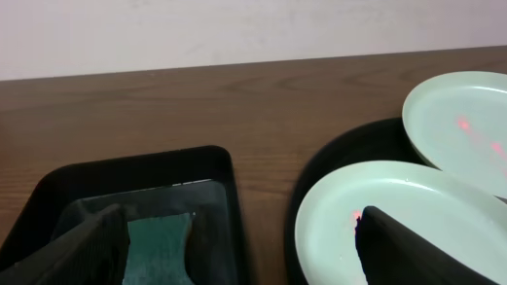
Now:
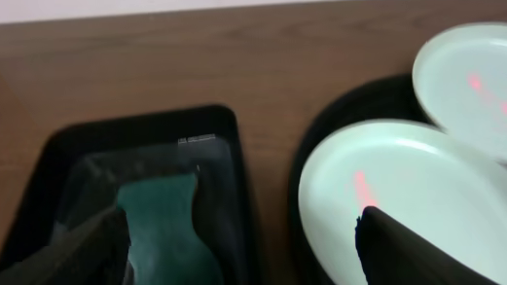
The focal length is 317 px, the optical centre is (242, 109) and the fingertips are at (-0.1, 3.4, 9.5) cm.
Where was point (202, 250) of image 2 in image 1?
out of view
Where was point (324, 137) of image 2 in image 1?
[321, 177]
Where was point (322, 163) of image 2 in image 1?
[319, 201]
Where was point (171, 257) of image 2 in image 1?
out of view
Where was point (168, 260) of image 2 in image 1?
out of view
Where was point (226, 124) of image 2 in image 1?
[221, 167]
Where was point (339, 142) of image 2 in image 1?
[336, 181]
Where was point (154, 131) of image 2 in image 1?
[148, 174]
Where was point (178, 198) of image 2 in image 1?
[170, 239]
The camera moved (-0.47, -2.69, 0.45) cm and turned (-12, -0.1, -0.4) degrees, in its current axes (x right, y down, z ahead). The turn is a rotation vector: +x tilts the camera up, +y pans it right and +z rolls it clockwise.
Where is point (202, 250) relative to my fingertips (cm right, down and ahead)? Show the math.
In image 1: out of view, so can't triangulate
Depth ~ 23.6 cm
Right of the camera = (x - centre x) * depth / focal length = (202 - 242) * 23.6 / 317 = -3.0 cm
Down from the camera = (y - centre y) * depth / focal length = (250 - 109) * 23.6 / 317 = 10.5 cm
Offset = (right, down, depth) - fingertips = (-3.0, 10.5, 23.6) - (-0.1, 3.4, 9.5) = (-2.9, 7.1, 14.1) cm
Is that point where the fingertips would close? no
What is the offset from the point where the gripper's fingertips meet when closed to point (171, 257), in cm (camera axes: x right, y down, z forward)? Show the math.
In image 1: out of view, so can't triangulate
Depth ~ 23.0 cm
Right of the camera = (x - centre x) * depth / focal length = (171 - 242) * 23.0 / 317 = -5.2 cm
Down from the camera = (y - centre y) * depth / focal length = (257 - 109) * 23.0 / 317 = 10.7 cm
Offset = (right, down, depth) - fingertips = (-5.2, 10.7, 23.0) - (-0.1, 3.4, 9.5) = (-5.1, 7.3, 13.5) cm
Is that point where the fingertips would close? no
